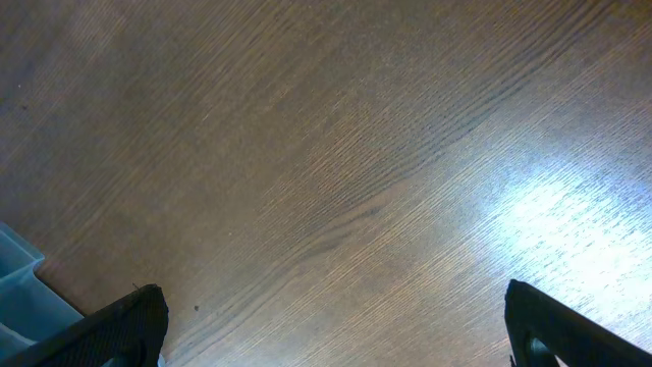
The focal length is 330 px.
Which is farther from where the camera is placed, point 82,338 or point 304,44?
point 304,44

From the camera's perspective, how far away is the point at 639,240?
29.9 centimetres

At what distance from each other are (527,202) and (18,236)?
500mm

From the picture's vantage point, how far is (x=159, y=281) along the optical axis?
0.336 meters

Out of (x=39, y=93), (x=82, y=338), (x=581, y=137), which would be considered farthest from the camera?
(x=39, y=93)

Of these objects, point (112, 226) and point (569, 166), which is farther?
point (112, 226)

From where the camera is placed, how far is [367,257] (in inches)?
12.49

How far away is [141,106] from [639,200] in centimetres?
45.8

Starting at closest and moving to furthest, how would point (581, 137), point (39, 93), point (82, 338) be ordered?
point (82, 338) < point (581, 137) < point (39, 93)

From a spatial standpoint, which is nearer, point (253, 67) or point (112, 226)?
point (253, 67)

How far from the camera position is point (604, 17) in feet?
0.875

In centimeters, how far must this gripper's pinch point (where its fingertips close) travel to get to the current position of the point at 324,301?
24.8

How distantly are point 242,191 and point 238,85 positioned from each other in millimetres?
97

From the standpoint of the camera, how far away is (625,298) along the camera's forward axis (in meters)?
0.310

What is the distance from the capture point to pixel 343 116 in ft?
0.966

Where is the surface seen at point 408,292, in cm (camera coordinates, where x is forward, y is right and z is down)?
(32.1, 8.3, 10.7)

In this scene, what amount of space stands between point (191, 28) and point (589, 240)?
40.8 centimetres

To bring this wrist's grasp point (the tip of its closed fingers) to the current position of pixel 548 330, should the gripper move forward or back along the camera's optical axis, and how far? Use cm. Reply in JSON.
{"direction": "back", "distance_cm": 1.9}

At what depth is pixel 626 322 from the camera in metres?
0.314

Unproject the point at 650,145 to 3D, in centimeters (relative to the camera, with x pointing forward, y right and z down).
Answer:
(28.3, 28.2, -3.2)

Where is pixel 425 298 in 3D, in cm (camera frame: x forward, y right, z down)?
(32.2, 10.0, 11.3)

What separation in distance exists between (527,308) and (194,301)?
1.071 ft

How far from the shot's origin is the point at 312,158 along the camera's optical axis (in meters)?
0.303

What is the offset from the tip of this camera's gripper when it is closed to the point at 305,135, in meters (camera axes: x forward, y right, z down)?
(0.205, -0.016, -0.077)

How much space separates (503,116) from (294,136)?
0.184 metres

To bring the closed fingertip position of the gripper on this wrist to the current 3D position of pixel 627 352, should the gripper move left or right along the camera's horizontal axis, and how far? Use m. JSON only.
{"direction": "right", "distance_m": 0.055}

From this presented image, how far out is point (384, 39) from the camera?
28.0 centimetres
